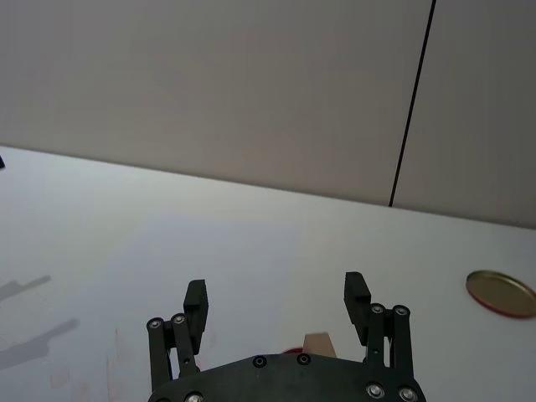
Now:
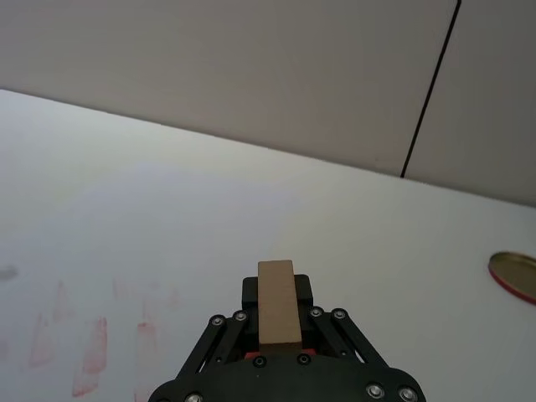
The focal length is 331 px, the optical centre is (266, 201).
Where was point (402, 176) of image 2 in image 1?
[390, 205]
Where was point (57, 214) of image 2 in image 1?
[100, 269]
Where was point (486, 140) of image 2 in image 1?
[458, 171]
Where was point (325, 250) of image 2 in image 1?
[327, 282]
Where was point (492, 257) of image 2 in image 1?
[468, 276]
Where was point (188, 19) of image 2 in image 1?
[192, 84]
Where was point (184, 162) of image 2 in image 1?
[198, 209]
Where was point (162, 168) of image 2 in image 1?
[181, 217]
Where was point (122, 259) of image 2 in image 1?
[161, 304]
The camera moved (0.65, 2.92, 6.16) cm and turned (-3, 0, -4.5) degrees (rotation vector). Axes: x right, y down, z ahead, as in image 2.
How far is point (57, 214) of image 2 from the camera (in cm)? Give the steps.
In image 1: (100, 269)
Lens distortion: small
Corrected for the turn = (100, 269) rotated by (3, 0, 4.5) degrees = (97, 238)
Disparity in x = 97 - 57 = 40 px
Pixels from centre = 97 - 266 = -169 px
Depth = (focal length * move right - pixels from centre * move ahead) / disparity = (331 * 0.65 - (-169) * 6.16) / 40 = (215.15 - (-1041.04)) / 40 = 1256.19 / 40 = 31.4 cm
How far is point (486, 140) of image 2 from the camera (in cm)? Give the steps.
In image 1: (458, 171)
Lens distortion: small
Corrected for the turn = (458, 171) rotated by (3, 0, 4.5) degrees = (461, 169)
Disparity in y = 169 - 140 = 29 px
Pixels from centre = 169 - 201 = -32 px
Depth = (focal length * move down - pixels from centre * move ahead) / disparity = (331 * 2.92 - (-32) * 6.16) / 29 = (966.52 - (-197.12)) / 29 = 1163.64 / 29 = 40.1 cm
